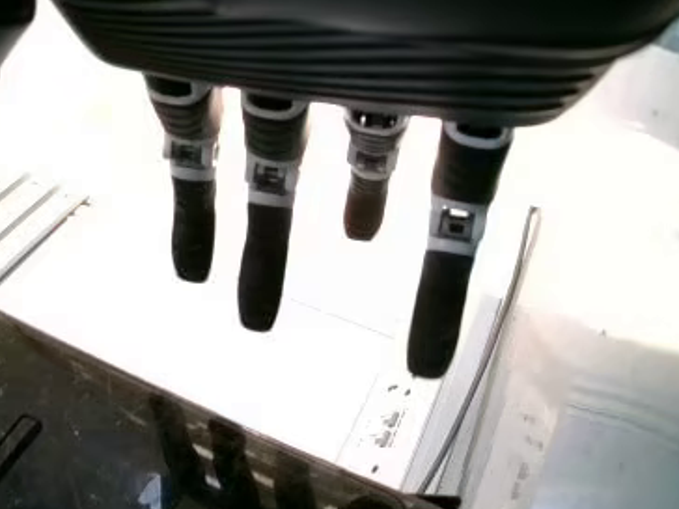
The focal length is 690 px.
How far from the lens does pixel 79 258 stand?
0.561m

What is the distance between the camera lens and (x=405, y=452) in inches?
22.01

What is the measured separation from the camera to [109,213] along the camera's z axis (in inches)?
23.79

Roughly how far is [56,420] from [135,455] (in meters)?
0.020

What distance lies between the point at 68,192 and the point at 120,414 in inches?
19.76

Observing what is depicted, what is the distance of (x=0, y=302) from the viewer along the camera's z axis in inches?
20.07

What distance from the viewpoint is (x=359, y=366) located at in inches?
23.98

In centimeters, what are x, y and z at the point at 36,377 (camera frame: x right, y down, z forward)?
(-7.0, 2.8, 15.0)

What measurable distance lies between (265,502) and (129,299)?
0.446 metres

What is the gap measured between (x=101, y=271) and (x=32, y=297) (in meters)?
0.063

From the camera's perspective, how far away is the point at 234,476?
0.449ft

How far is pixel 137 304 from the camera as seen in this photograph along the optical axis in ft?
1.802

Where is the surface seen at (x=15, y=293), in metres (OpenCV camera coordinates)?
(-0.258, 0.030, 0.521)

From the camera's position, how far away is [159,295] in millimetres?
562

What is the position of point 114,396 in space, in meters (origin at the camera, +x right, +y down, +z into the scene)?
(-0.051, 0.032, 0.150)

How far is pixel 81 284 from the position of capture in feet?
1.787
